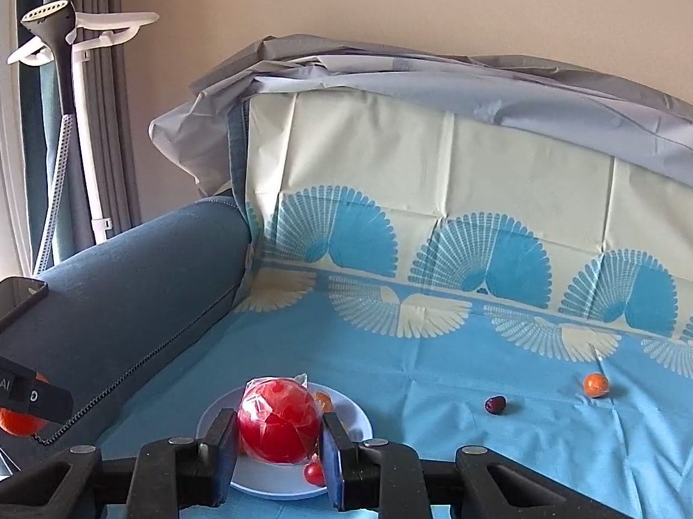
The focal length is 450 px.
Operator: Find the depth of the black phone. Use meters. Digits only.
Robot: 0.452
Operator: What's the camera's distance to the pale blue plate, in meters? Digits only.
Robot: 0.428
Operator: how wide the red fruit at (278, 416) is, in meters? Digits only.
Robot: 0.024
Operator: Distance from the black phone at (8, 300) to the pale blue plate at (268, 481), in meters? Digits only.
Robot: 0.355
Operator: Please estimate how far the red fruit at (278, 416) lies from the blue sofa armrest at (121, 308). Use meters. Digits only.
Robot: 0.473
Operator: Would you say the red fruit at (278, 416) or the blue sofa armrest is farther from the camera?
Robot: blue sofa armrest
